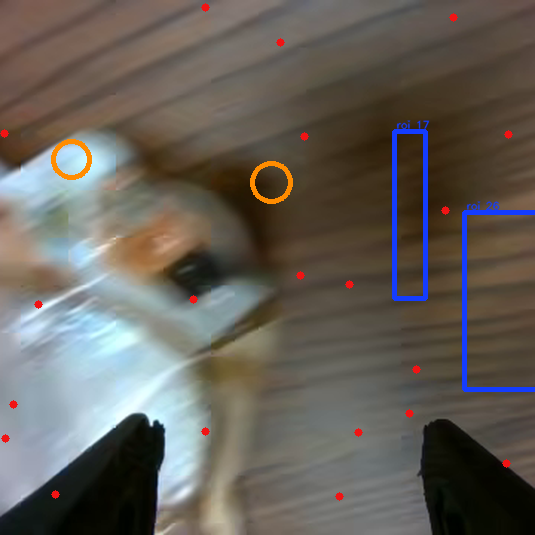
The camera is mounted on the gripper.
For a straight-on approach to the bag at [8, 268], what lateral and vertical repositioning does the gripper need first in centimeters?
8.2 cm to the left and 1.5 cm up to line up with the bag at [8, 268].
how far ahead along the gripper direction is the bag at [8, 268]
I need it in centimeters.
The bag at [8, 268] is 4.9 cm ahead.
